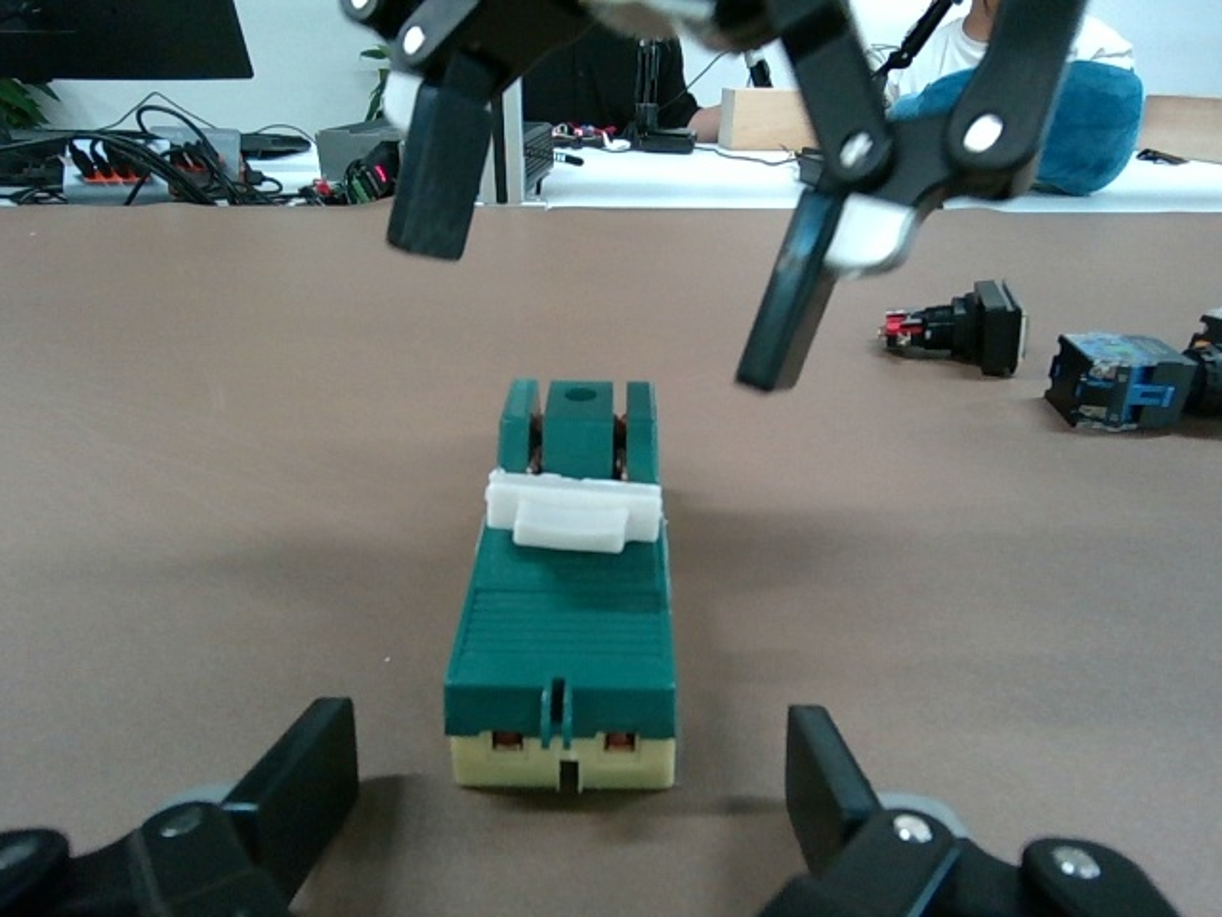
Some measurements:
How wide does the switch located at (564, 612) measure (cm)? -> 4.3 cm.
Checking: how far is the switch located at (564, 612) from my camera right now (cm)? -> 15.1 cm.
